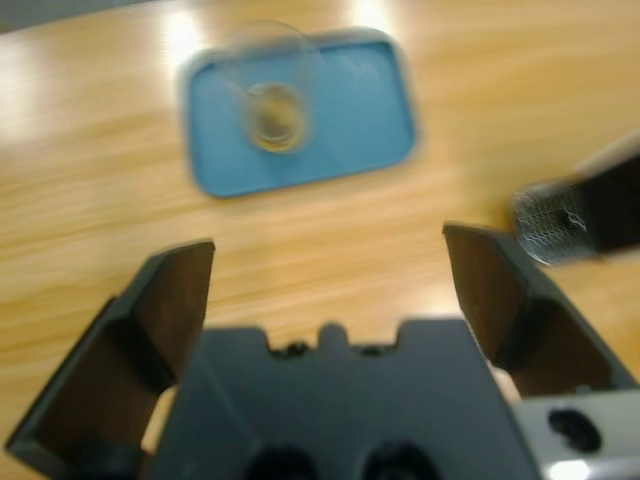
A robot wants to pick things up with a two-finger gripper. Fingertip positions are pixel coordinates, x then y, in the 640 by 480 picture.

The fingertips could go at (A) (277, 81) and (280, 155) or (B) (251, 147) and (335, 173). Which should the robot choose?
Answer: A

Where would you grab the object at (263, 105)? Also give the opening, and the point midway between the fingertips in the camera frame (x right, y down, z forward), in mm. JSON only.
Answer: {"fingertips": [[268, 82], [280, 154]], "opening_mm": 77, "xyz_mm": [-50, -135, 283]}

